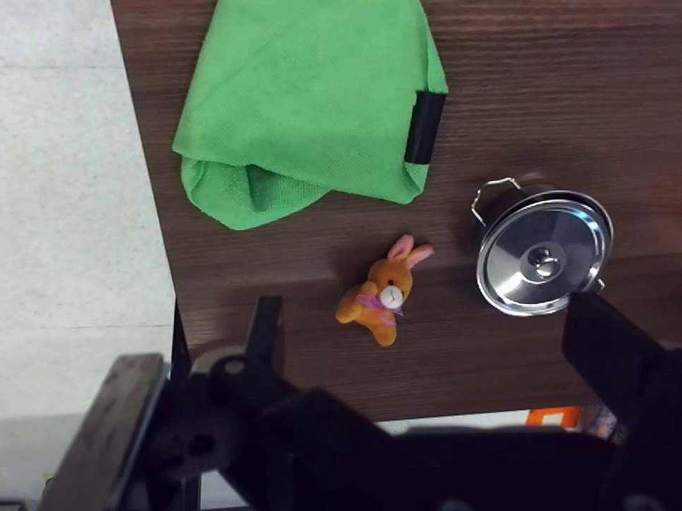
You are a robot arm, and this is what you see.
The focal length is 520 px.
Is the spot at pixel (80, 405) further back in the scene than the spot at pixel (286, 273)? Return JSON.
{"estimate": true}
From this vantage point, how far off is the spot at pixel (264, 249) in inches? Return JSON.
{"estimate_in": 16}
Looking at this photo, would you say the spot at pixel (504, 135) is nearer to the camera than the spot at pixel (599, 307)? Return JSON.
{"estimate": false}
Who is nearer to the camera, the spot at pixel (583, 476) or the spot at pixel (236, 367)? Return JSON.
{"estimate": "spot at pixel (583, 476)"}
what's the real distance the spot at pixel (504, 135) to the spot at pixel (583, 476)
(Unit: inches) Return JSON.
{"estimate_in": 13}
If you stretched a string from the spot at pixel (264, 249) straight to the spot at pixel (236, 367), how long would it be in inches? Return JSON.
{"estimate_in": 12}
